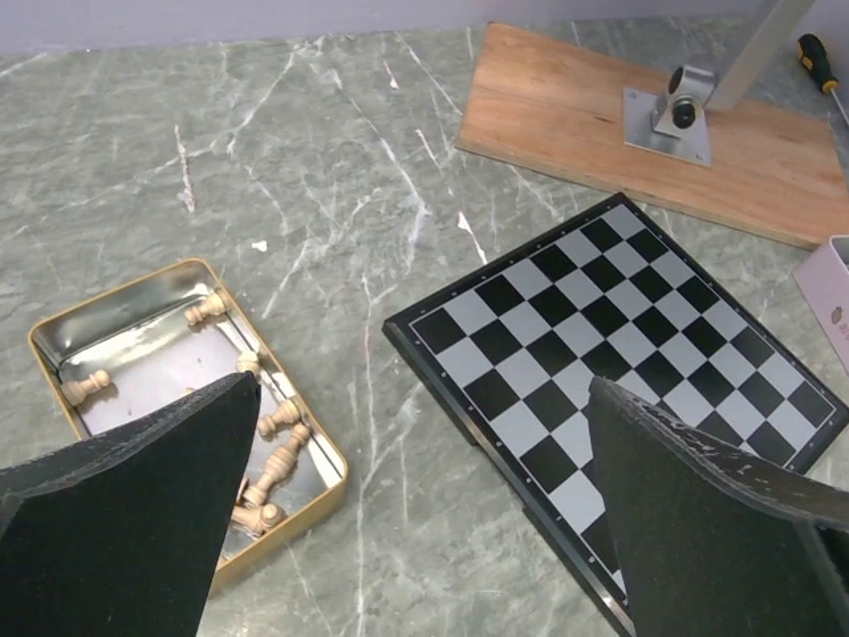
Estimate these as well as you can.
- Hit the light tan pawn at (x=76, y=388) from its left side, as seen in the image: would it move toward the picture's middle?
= yes
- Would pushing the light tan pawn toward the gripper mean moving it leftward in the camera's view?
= no
